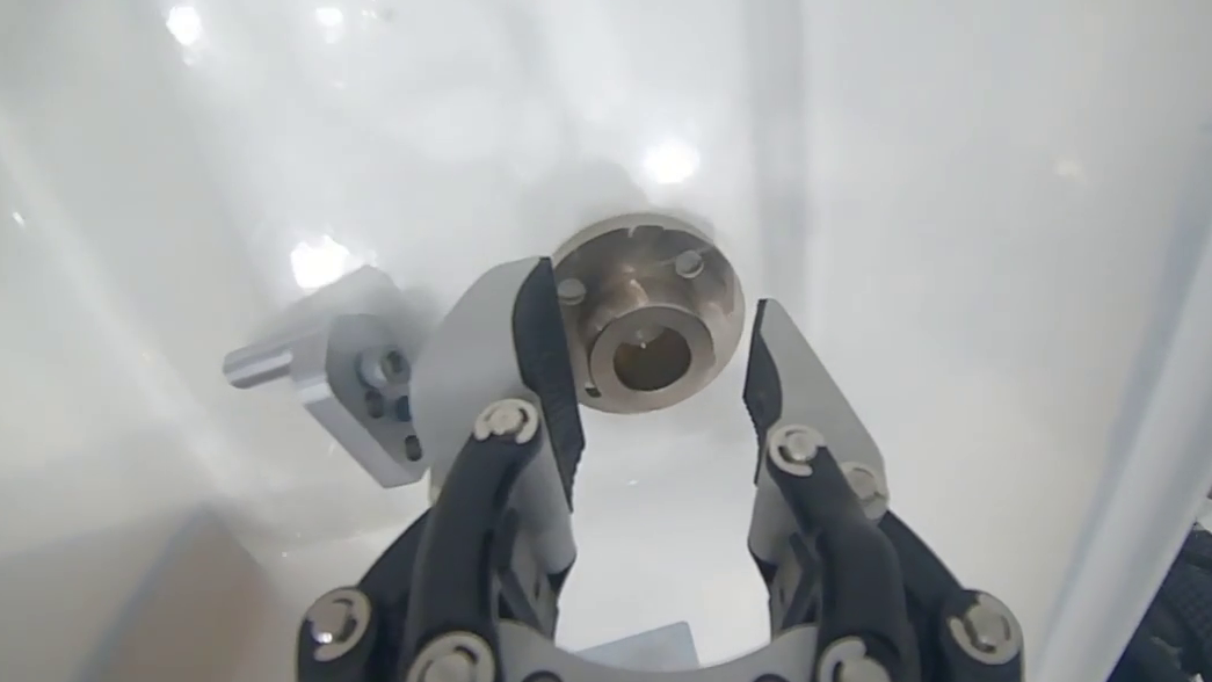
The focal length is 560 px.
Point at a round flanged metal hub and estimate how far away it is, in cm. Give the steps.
Location: (652, 297)
Opposite edges: (634, 214), (672, 403)
Span in the image = sqrt((672 - 634)^2 + (403 - 214)^2) = 193 px
Physical span: about 4.8 cm
Depth = focal length * physical span / span in the image = 560 * 4.8 / 193 = 13.9 cm
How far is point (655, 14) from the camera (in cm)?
12.3
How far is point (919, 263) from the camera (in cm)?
16.9
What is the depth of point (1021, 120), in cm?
15.4
